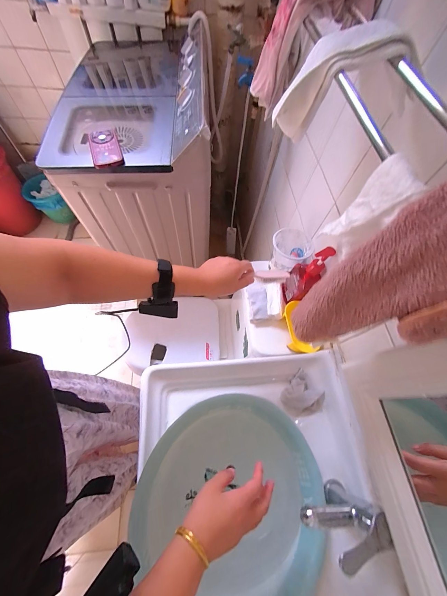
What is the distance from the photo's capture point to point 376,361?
27.0 cm

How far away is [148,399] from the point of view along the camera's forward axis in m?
0.543

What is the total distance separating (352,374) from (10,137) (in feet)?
8.181

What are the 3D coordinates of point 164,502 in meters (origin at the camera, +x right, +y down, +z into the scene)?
(-0.136, 0.469, 0.521)

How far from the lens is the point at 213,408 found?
49.9 centimetres

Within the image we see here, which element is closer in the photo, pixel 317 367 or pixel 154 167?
pixel 317 367

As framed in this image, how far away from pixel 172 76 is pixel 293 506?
1973 mm

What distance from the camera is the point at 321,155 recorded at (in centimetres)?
61.8

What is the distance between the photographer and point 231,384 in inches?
23.49

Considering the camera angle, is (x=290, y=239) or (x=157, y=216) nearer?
(x=290, y=239)

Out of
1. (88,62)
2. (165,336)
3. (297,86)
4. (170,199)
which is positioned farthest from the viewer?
(88,62)

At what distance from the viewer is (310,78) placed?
0.307 meters

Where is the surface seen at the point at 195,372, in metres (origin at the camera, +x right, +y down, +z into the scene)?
(-0.072, 0.189, 0.580)

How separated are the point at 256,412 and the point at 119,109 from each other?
111.2cm

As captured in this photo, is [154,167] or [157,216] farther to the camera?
[157,216]

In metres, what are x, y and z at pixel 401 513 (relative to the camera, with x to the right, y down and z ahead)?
(0.311, 0.376, 0.396)

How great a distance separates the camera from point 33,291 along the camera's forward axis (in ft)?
0.877

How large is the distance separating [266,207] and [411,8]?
2.774ft

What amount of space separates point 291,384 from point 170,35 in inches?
63.46

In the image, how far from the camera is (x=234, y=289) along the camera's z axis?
1.487 ft

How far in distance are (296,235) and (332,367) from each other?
0.392 metres

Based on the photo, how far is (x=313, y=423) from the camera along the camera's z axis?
562 millimetres

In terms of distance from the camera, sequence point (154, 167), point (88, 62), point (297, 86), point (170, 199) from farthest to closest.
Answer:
point (88, 62) → point (170, 199) → point (154, 167) → point (297, 86)
